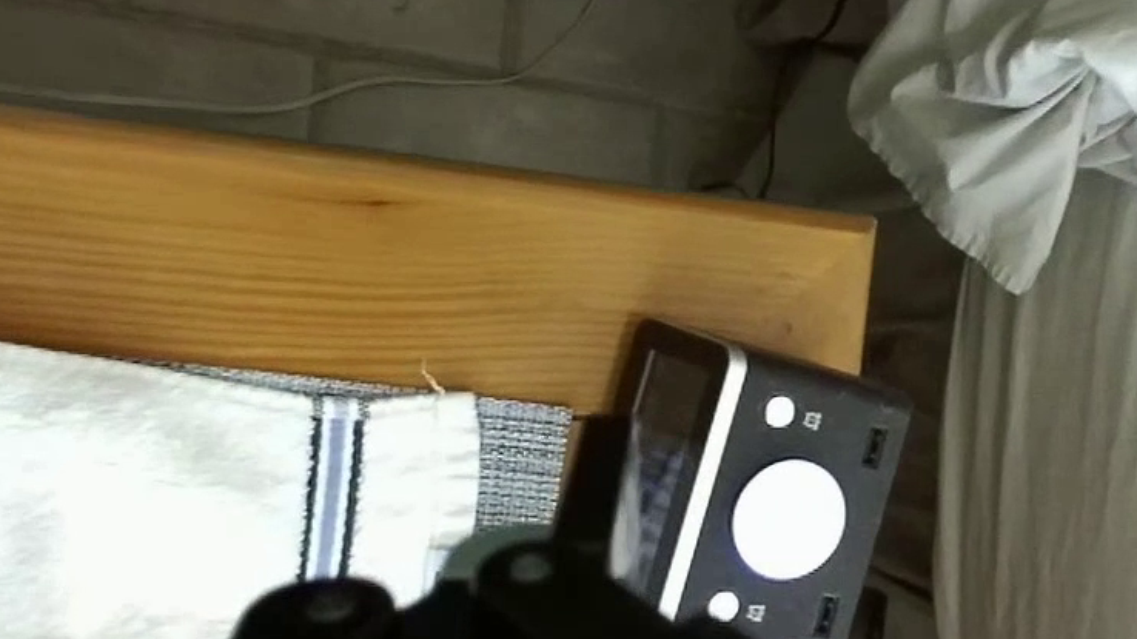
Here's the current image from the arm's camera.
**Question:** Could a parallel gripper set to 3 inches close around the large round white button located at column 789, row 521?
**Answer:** Yes.

